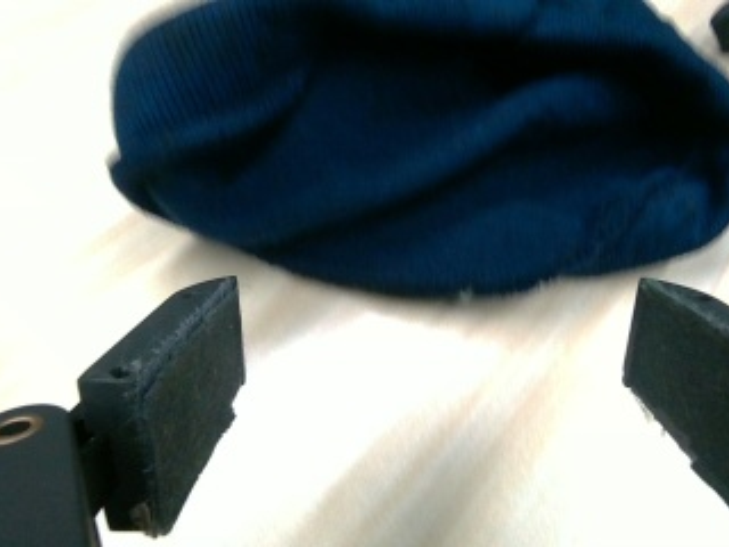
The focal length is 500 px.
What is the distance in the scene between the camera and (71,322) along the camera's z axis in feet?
0.562

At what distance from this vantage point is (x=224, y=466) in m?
0.144

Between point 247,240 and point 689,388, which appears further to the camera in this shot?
point 247,240

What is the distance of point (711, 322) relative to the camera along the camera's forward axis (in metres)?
0.074

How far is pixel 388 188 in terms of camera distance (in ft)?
0.543

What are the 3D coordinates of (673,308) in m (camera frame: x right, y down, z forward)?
(0.053, 0.006, 0.082)

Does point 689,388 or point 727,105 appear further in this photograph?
point 727,105

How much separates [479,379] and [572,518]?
46mm

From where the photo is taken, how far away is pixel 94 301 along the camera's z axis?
0.575ft

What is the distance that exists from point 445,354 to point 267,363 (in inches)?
2.26

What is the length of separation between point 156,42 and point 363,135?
0.068 m

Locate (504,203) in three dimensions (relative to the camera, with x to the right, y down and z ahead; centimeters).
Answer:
(5.1, -2.5, 17.7)

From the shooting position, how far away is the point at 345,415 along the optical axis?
5.94 inches

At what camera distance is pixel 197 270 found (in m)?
0.181

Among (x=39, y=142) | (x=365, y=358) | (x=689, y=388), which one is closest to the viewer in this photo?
(x=689, y=388)

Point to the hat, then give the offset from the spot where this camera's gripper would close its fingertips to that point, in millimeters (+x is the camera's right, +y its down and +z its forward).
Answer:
[433, 149], offset (8, -50, 57)

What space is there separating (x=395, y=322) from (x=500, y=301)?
3.7cm

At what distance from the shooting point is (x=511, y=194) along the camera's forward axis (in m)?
0.178
